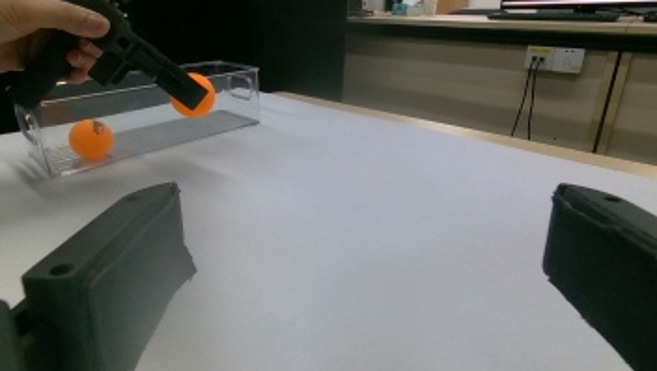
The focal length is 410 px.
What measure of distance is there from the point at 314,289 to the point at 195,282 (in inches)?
2.82

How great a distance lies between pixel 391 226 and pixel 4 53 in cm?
32.8

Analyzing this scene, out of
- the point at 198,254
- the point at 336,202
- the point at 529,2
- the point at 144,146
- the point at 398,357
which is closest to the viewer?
the point at 398,357

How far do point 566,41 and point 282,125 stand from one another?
4.079 ft

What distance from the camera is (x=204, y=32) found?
34.65 inches

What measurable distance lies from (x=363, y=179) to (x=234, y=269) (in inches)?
6.39

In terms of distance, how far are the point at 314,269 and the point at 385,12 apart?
6.627 feet

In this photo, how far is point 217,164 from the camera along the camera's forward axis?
0.410 m

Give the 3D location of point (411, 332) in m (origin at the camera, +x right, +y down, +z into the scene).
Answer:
(0.041, 0.073, 0.205)

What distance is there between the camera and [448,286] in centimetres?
23.7

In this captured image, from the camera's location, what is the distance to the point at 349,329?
8.18 inches

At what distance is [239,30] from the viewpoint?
942mm

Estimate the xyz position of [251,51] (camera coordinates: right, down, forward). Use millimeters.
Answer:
(-190, -330, 984)

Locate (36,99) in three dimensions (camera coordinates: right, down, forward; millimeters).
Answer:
(-242, -71, 330)

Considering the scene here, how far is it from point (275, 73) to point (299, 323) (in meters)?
0.927

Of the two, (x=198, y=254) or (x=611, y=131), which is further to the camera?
(x=611, y=131)

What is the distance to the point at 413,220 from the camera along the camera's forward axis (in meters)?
0.306

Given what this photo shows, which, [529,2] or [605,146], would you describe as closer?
[605,146]

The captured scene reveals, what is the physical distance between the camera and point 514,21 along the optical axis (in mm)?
1404

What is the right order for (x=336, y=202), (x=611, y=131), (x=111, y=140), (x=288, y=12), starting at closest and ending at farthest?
(x=336, y=202), (x=111, y=140), (x=288, y=12), (x=611, y=131)

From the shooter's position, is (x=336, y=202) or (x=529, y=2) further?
(x=529, y=2)

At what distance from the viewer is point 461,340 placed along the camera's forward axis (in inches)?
7.89

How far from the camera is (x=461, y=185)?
14.19 inches
